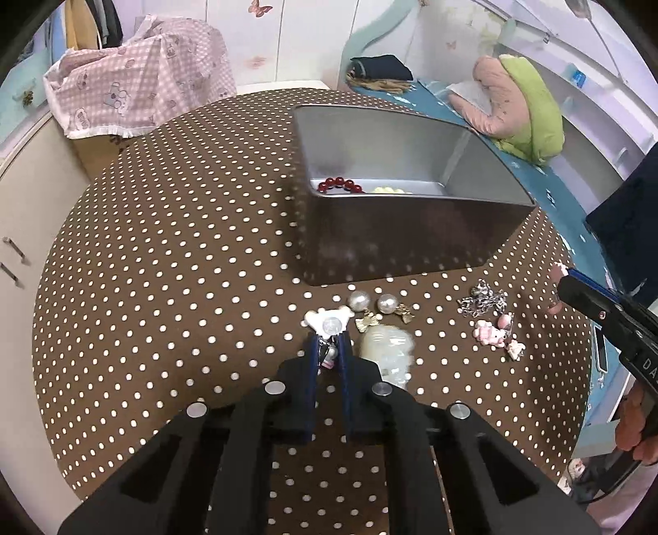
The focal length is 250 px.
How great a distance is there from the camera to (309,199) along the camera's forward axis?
0.096 metres

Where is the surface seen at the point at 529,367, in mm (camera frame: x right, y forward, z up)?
(145, 134, -67)

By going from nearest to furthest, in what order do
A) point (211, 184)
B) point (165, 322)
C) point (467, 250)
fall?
1. point (165, 322)
2. point (467, 250)
3. point (211, 184)

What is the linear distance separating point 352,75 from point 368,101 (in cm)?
114.3

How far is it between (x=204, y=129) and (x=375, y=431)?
12.54 inches

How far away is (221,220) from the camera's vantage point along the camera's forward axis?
0.548 ft

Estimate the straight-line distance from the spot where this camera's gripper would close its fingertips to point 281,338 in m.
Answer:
0.026

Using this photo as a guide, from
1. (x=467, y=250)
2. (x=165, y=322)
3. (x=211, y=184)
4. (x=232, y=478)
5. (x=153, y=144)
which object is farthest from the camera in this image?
(x=153, y=144)

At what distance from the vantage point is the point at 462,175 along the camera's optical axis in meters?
0.185

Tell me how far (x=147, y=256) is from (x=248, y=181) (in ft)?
0.326

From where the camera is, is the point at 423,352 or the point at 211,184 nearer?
the point at 423,352

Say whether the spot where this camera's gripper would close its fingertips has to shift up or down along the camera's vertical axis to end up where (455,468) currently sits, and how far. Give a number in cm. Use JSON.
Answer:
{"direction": "down", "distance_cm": 1.7}

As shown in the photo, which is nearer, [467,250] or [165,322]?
[165,322]

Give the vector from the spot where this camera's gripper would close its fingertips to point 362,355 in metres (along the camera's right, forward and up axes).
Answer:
(0.017, -0.002, -0.007)

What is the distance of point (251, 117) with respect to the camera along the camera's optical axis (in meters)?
0.252

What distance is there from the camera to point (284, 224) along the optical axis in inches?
6.73

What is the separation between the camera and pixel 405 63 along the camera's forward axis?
3.826ft

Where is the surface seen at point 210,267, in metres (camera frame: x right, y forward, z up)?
(-0.075, 0.147, 0.005)

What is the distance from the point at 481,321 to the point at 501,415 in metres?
0.066

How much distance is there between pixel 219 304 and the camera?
0.136 m

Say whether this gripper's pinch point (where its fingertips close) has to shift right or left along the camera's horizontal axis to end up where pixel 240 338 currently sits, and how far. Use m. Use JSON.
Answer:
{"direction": "left", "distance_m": 0.048}

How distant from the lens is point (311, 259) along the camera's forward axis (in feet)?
0.424

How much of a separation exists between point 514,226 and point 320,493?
192 mm

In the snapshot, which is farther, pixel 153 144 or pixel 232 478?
pixel 153 144

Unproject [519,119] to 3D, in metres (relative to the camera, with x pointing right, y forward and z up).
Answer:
(0.949, 0.823, 0.786)

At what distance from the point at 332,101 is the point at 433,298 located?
12.08 inches

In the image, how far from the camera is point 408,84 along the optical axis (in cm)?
109.5
